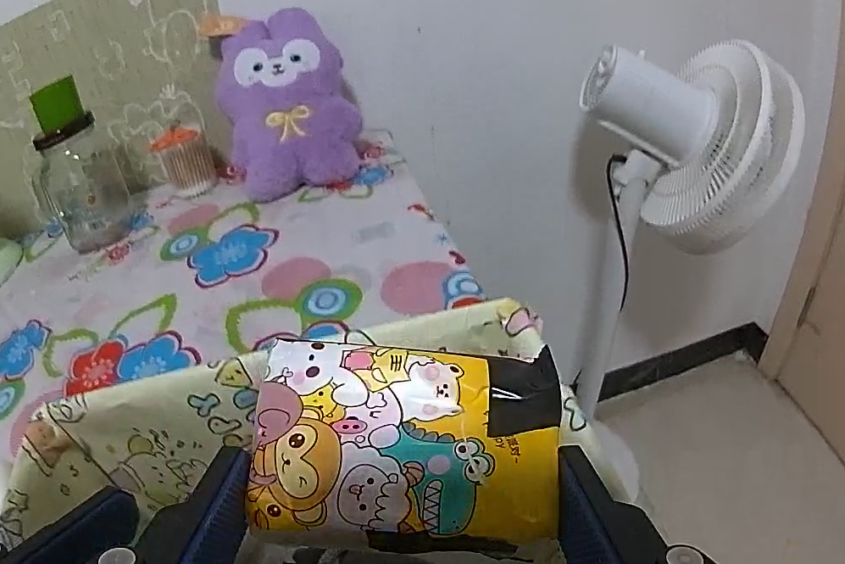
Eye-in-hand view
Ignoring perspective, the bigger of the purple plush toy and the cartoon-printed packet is the purple plush toy.
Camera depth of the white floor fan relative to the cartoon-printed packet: farther.
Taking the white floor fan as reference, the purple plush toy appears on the left side in the photo.
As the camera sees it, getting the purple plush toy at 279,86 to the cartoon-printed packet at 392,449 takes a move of 11.8 cm right, 26.0 cm down and 36.1 cm back.
